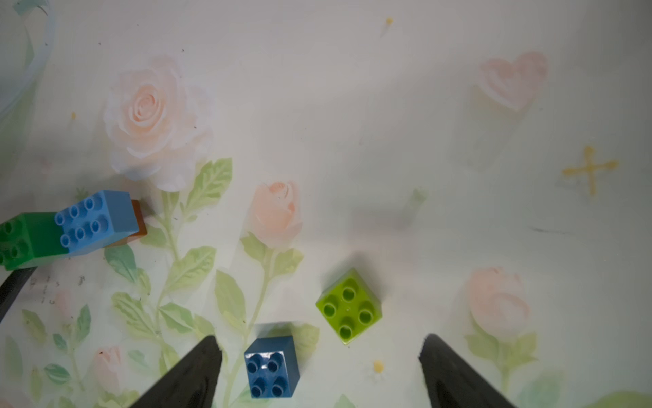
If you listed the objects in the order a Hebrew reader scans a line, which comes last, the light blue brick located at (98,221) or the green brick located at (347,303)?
the light blue brick
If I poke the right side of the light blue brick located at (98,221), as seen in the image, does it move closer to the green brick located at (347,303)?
no
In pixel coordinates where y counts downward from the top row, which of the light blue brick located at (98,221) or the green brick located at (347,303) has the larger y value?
the green brick
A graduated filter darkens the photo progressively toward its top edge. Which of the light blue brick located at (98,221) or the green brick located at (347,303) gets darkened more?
the light blue brick
